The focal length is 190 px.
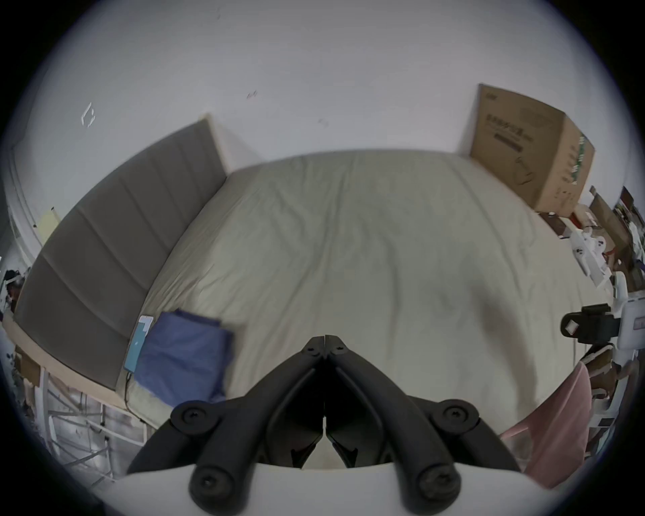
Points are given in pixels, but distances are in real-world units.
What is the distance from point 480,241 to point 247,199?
78.3 cm

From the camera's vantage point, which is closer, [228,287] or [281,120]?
[228,287]

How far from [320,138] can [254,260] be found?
0.790 metres

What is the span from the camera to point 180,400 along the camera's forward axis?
223 mm

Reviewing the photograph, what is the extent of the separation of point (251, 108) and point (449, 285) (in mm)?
1106

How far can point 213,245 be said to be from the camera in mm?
517

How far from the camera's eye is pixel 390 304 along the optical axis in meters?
0.333

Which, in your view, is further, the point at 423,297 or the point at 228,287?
the point at 228,287

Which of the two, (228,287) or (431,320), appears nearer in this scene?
(431,320)

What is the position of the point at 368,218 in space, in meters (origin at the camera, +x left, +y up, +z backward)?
(-0.125, 0.108, -0.501)

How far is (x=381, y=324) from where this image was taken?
0.311 metres

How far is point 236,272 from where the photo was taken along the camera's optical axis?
1.415 ft

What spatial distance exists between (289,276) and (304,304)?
7.8 centimetres

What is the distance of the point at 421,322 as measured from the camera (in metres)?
0.300

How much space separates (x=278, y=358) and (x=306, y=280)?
0.545ft

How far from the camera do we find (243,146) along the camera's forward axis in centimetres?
88.4

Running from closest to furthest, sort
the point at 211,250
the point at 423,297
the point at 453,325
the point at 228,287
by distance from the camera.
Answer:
the point at 453,325 → the point at 423,297 → the point at 228,287 → the point at 211,250

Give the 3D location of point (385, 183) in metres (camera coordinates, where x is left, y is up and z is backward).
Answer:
(-0.226, 0.271, -0.628)

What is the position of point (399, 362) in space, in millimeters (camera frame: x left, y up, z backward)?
(-124, -166, -262)

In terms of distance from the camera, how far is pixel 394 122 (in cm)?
79.6

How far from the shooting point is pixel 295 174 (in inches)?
29.98

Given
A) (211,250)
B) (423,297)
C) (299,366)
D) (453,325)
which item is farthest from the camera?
(211,250)

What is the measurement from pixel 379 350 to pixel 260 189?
701 millimetres
